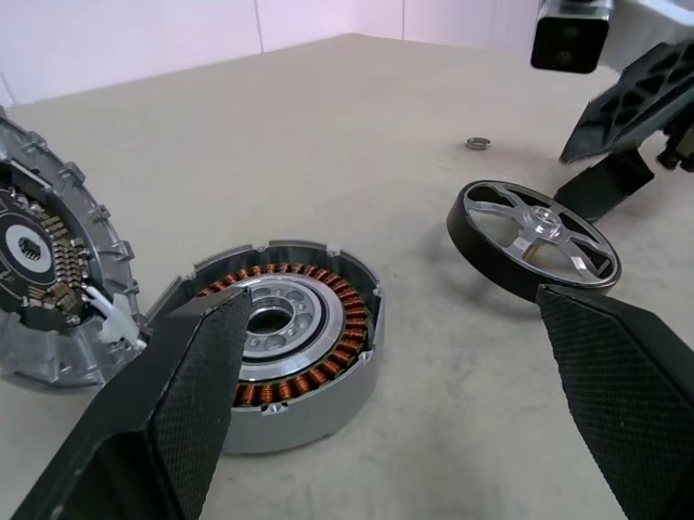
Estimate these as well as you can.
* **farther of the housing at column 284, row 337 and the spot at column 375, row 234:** The spot at column 375, row 234
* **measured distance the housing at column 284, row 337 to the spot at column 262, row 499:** 5.0 centimeters
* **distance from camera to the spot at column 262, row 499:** 12.8 centimeters
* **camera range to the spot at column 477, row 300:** 19.3 centimeters
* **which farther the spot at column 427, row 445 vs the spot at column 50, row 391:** The spot at column 427, row 445
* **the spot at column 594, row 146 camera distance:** 22.5 centimeters
